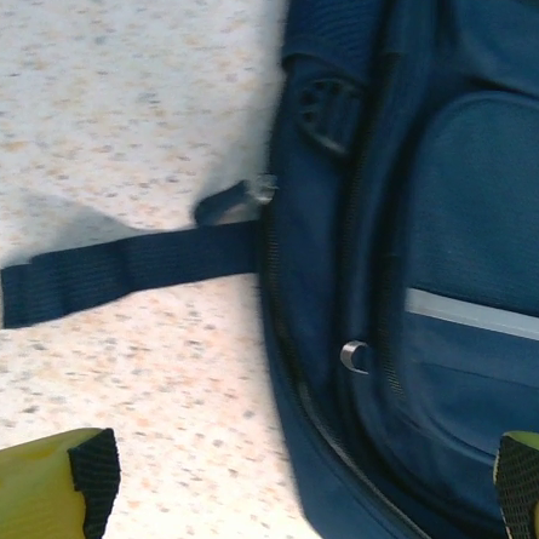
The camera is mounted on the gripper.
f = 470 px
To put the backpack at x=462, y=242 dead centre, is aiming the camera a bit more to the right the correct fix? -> yes
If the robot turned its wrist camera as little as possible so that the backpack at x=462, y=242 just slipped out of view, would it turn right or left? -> left
